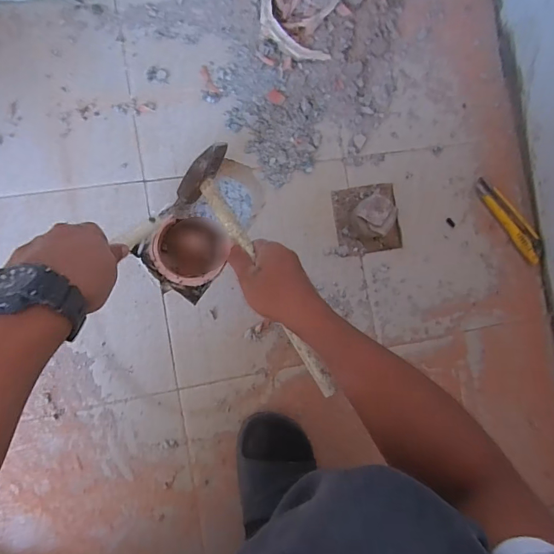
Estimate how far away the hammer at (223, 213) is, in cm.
47.8
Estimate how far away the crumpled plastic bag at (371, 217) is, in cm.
58.5
